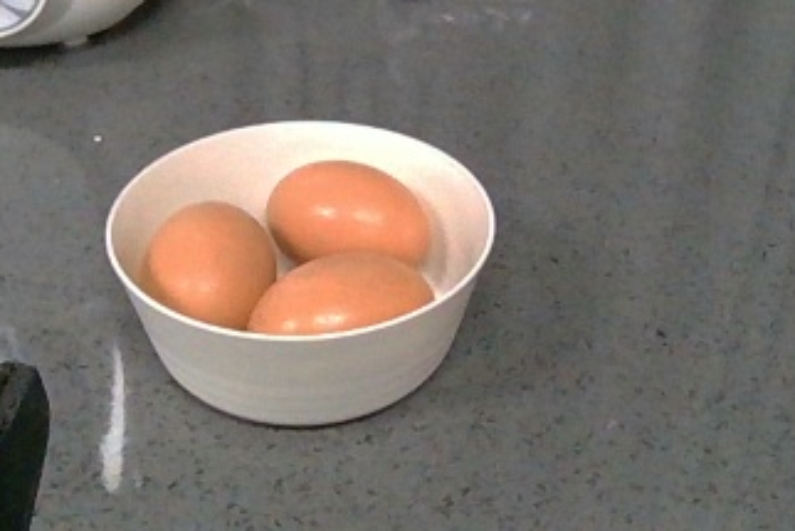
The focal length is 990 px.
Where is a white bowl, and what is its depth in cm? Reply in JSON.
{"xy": [351, 374], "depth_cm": 26.7}
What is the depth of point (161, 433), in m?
0.29
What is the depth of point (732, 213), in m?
0.39
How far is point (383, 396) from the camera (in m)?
0.28
